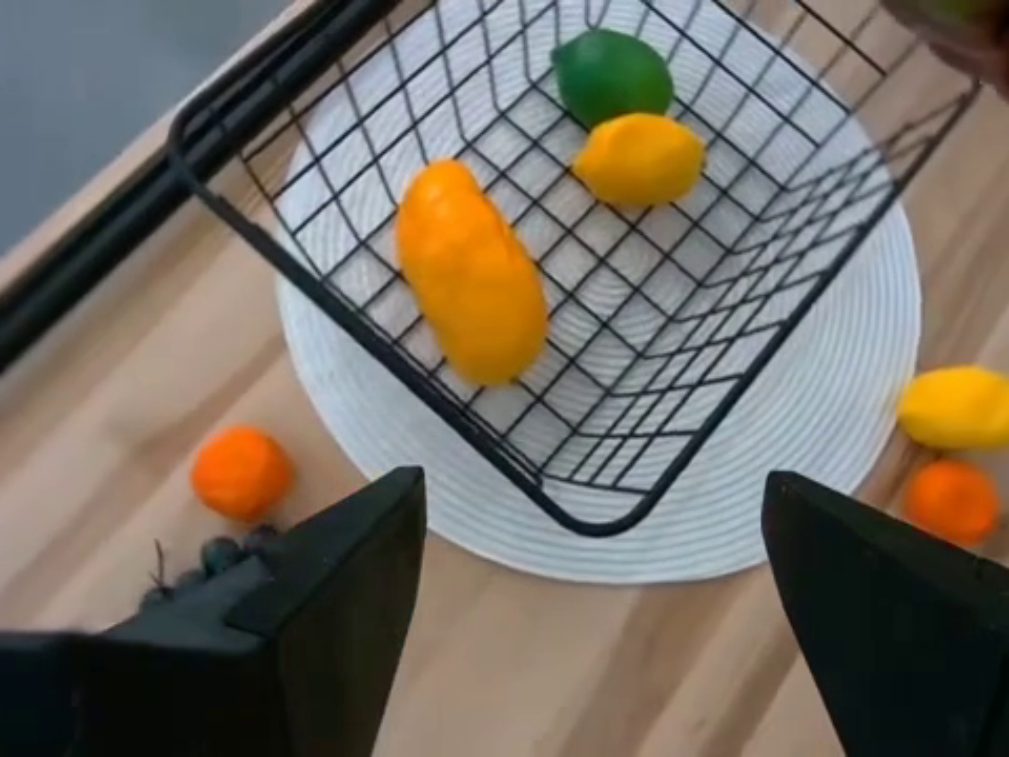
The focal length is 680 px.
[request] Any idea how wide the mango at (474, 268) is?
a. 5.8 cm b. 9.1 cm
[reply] a
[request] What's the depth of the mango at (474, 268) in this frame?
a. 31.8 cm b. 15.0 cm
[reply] a
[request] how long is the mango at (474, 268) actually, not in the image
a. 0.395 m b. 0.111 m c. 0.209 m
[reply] b
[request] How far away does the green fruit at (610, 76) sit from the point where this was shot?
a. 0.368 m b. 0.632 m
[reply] a
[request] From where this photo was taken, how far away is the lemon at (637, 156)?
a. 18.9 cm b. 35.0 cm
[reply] b
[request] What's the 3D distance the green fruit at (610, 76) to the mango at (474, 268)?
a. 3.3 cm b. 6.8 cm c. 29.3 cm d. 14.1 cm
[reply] d
